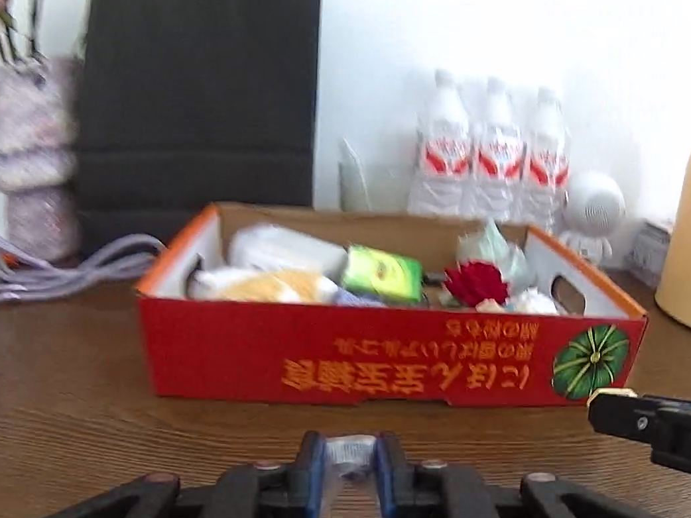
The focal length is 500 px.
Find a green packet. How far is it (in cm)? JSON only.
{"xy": [373, 271], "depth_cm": 41.8}
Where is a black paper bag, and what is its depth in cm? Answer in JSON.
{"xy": [196, 101], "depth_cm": 43.5}
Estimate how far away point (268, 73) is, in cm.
42.4
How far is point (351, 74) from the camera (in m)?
0.53
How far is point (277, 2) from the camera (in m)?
0.40
